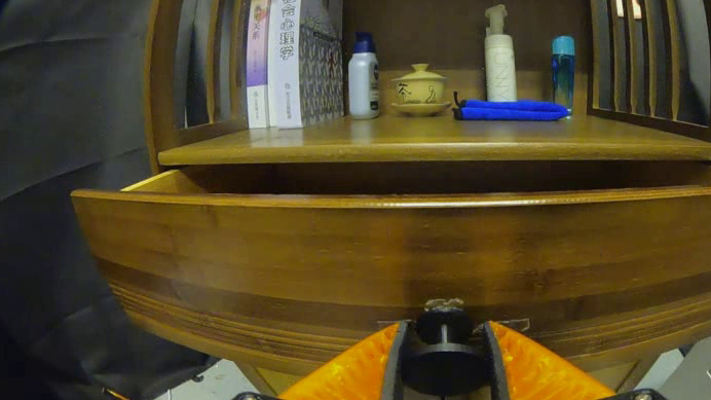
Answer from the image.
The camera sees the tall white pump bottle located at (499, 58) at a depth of 16.0 inches.
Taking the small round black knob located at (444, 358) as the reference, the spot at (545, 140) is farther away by 4.4 inches.
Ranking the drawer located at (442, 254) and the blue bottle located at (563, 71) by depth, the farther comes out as the blue bottle.
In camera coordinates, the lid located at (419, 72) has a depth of 16.9 inches.
